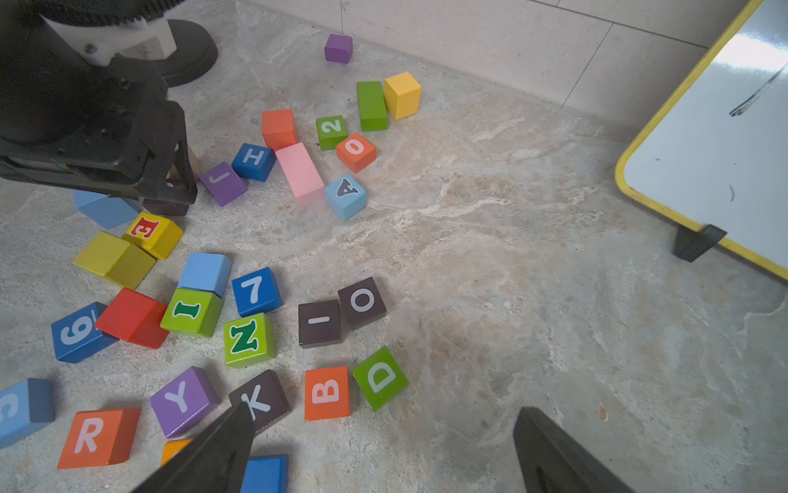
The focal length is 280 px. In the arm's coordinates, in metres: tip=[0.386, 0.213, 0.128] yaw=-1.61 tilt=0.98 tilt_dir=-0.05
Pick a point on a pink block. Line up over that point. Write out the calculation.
Pink block: pixel (300, 173)
Spot straight below the gripper: (379, 426)
Error right in the picture ≈ -0.082 m
Error up in the picture ≈ 0.200 m
Picture right, in the arm's axes = (cos(yaw), sin(yaw)) = (cos(-1.61), sin(-1.61)) = (-0.039, -0.999)
Picture up, in the arm's axes = (-sin(yaw), cos(yaw)) = (0.999, -0.039)
Move = error right · picture right + error up · picture up = -0.082 · (-0.039, -0.999) + 0.200 · (0.999, -0.039) = (0.203, 0.074) m
New position = tip + move = (0.386, 0.213) + (0.203, 0.074) = (0.589, 0.287) m
Length of the move = √(0.203² + 0.074²) = 0.216 m
Lined up before moving (within 0.02 m)? 0.216 ≥ 0.02, so no
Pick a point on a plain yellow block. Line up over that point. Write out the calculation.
Plain yellow block: pixel (112, 257)
Spot straight below the gripper: (379, 426)
Error right in the picture ≈ -0.207 m
Error up in the picture ≈ 0.102 m
Picture right, in the arm's axes = (cos(yaw), sin(yaw)) = (cos(-1.61), sin(-1.61)) = (-0.039, -0.999)
Picture up, in the arm's axes = (-sin(yaw), cos(yaw)) = (0.999, -0.039)
Move = error right · picture right + error up · picture up = -0.207 · (-0.039, -0.999) + 0.102 · (0.999, -0.039) = (0.110, 0.203) m
New position = tip + move = (0.386, 0.213) + (0.110, 0.203) = (0.496, 0.416) m
Length of the move = √(0.110² + 0.203²) = 0.231 m
Lined up before moving (within 0.02 m)? 0.231 ≥ 0.02, so no
